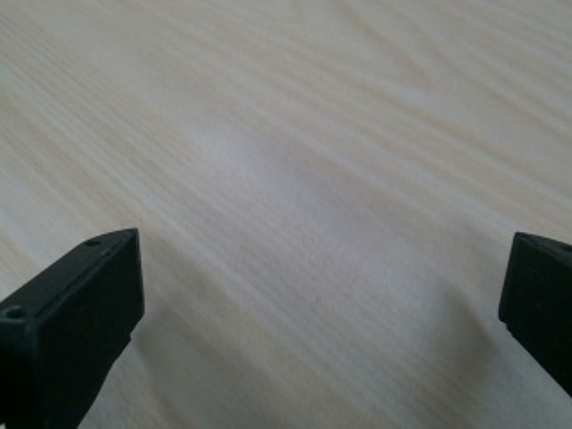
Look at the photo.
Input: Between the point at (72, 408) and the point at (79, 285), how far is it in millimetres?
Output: approximately 19 millimetres
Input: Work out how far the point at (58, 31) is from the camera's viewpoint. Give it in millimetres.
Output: approximately 142 millimetres
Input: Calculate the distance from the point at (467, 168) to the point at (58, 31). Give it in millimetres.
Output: approximately 153 millimetres
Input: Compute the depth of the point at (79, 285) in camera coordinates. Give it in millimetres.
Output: approximately 63 millimetres
